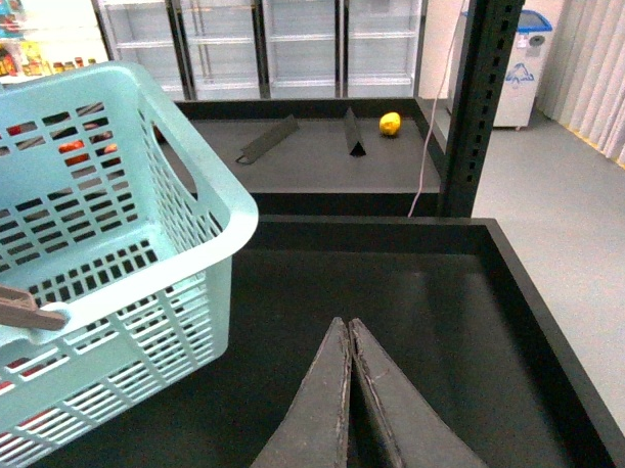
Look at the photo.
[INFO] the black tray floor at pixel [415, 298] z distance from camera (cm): 69
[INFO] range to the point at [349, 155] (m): 1.20
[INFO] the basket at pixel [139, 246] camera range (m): 0.47
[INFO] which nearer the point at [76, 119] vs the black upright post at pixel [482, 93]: point at [76, 119]
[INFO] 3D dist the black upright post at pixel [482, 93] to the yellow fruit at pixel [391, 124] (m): 0.66
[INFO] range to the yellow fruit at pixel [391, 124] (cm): 130
